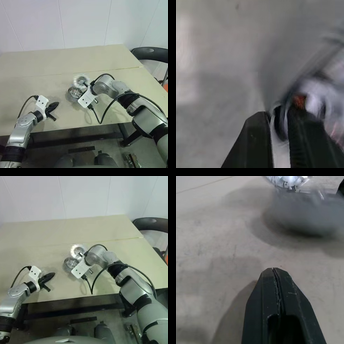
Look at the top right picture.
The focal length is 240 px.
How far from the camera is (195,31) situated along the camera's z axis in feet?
0.276

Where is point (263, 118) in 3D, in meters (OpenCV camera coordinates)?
(0.001, 0.012, 0.081)

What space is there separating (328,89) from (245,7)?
0.052 metres

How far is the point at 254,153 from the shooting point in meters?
0.067

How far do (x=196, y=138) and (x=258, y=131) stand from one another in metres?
0.034

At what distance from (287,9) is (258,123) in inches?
1.92

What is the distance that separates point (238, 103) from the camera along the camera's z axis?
10.0 cm

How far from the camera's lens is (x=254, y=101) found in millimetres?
101

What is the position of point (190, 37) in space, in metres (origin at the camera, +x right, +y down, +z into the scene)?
(-0.024, -0.016, 0.084)

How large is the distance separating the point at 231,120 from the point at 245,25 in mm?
40

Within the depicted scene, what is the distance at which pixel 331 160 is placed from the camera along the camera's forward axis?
2.59 inches

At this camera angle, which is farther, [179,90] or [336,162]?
[179,90]

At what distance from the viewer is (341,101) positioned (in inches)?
4.52

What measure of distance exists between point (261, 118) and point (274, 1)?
0.153ft

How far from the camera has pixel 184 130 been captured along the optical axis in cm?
9.3

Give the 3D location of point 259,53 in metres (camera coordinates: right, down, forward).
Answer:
(0.000, -0.012, 0.097)

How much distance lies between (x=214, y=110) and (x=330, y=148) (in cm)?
4.9

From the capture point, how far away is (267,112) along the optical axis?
0.103m

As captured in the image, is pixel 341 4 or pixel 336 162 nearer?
pixel 336 162

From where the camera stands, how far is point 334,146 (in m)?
0.072
